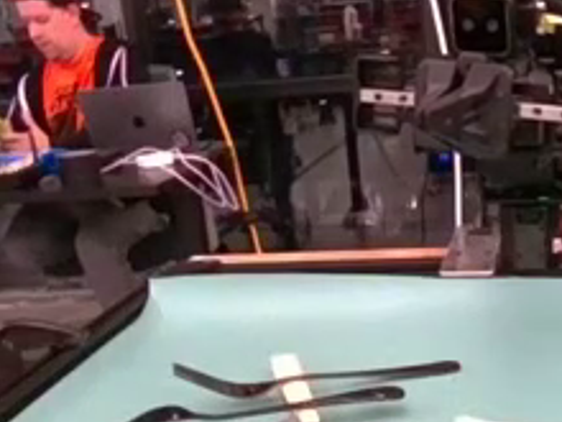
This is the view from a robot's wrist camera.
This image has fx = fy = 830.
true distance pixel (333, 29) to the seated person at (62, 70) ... 1.397 m
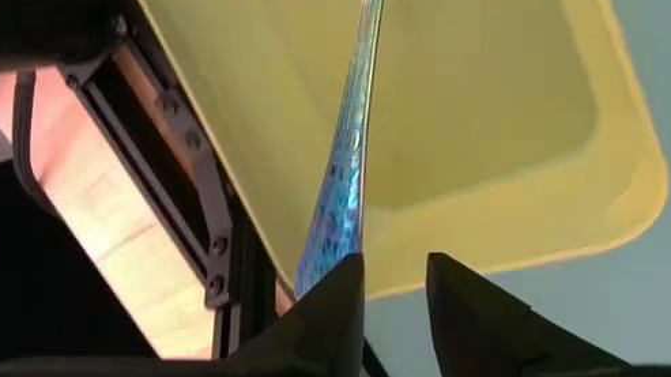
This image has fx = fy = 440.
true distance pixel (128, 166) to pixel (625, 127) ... 0.246 m
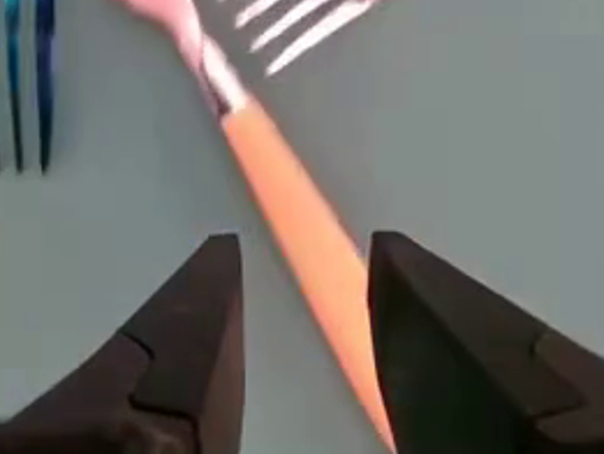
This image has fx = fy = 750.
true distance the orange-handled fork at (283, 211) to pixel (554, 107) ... 0.077 m
